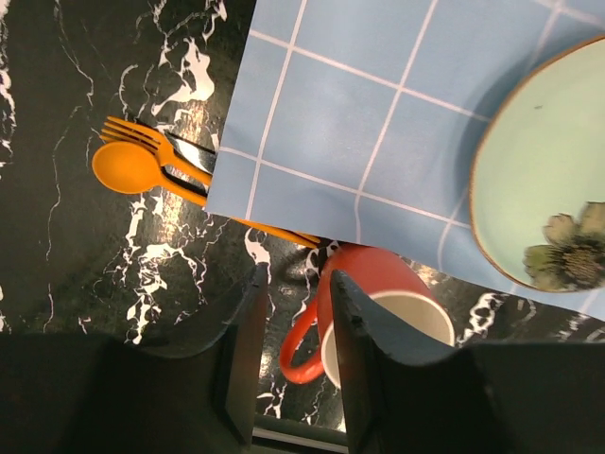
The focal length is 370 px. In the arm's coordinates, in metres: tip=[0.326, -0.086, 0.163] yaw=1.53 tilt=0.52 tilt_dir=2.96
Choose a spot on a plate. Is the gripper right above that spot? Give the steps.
Plate: pixel (536, 189)
Going straight down, the gripper lands at: (287, 195)
Gap right in the image: about 0.203 m
Gap up in the image: about 0.000 m
Image right, in the arm's axes = (cos(yaw), sin(yaw)) = (cos(1.53), sin(1.53)) = (0.041, 0.999)
Image up, in the arm's axes = (-sin(yaw), cos(yaw)) = (-0.999, 0.041)
Move = gap right * image right + gap up * image up = 0.203 * (0.041, 0.999) + 0.000 * (-0.999, 0.041) = (0.008, 0.203) m
New position = tip + move = (0.326, -0.086) + (0.008, 0.203) = (0.334, 0.117) m
Distance to move = sqrt(0.008^2 + 0.203^2) = 0.203 m
Lined up (within 0.02 m)? 0.203 >= 0.02, so no
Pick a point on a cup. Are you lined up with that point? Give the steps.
Cup: pixel (376, 270)
Going straight down, the gripper lands at: (287, 195)
Gap right in the image: about 0.055 m
Gap up in the image: about -0.035 m
Image right, in the arm's axes = (cos(yaw), sin(yaw)) = (cos(1.53), sin(1.53)) = (0.041, 0.999)
Image up, in the arm's axes = (-sin(yaw), cos(yaw)) = (-0.999, 0.041)
Move = gap right * image right + gap up * image up = 0.055 * (0.041, 0.999) + (-0.035) * (-0.999, 0.041) = (0.037, 0.054) m
New position = tip + move = (0.326, -0.086) + (0.037, 0.054) = (0.363, -0.032) m
Distance to move = sqrt(0.037^2 + 0.054^2) = 0.065 m
Lined up (within 0.02 m)? 0.065 >= 0.02, so no
